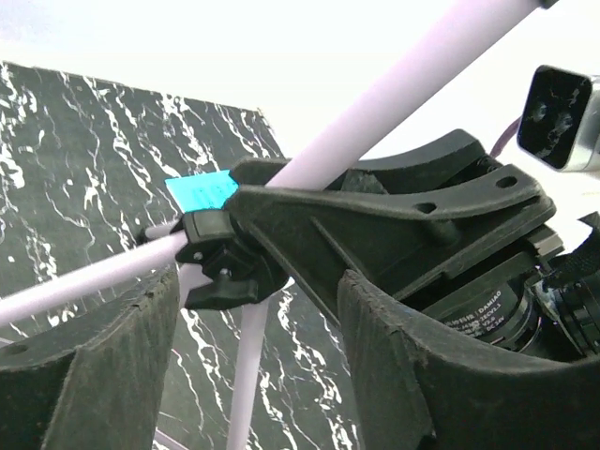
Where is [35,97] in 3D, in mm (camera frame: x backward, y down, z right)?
(-490, -164, -341)

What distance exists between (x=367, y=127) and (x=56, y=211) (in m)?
0.399

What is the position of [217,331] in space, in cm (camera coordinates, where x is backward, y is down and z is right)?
(-48.7, 13.0, -10.1)

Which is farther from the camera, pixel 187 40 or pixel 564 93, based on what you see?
pixel 187 40

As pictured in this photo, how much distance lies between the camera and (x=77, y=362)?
0.067 meters

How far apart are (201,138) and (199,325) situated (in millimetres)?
352

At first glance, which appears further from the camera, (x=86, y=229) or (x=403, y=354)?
(x=86, y=229)

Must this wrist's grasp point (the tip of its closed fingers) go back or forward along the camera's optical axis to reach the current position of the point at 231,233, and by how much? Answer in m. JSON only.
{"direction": "forward", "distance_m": 0.034}

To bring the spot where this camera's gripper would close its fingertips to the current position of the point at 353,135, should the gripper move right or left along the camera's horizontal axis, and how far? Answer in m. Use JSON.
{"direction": "right", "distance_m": 0.036}

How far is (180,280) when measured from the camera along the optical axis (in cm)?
18.3

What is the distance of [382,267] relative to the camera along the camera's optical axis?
0.604 ft

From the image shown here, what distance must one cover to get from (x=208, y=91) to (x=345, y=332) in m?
0.725

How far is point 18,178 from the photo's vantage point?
1.356 ft

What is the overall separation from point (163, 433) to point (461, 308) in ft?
1.039

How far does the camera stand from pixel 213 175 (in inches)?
25.82

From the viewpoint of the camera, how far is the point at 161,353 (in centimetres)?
12.5

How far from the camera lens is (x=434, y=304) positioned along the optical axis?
0.588 feet

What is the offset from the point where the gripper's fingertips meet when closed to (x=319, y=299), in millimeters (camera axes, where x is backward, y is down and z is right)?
(-34, 14, 24)

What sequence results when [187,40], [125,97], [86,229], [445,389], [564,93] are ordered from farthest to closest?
1. [187,40]
2. [125,97]
3. [86,229]
4. [564,93]
5. [445,389]

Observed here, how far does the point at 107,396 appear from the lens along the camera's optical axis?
0.080 m

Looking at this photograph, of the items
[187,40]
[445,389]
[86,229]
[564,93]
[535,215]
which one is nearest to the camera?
[445,389]

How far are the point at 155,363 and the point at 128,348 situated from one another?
0.026 meters

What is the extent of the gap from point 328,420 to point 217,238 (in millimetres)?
438

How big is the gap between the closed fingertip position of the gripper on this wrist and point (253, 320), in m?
0.069

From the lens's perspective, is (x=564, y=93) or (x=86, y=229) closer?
(x=564, y=93)

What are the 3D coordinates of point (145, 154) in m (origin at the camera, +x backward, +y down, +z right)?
(-0.575, -0.103, -0.226)

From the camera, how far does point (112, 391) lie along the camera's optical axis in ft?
0.270
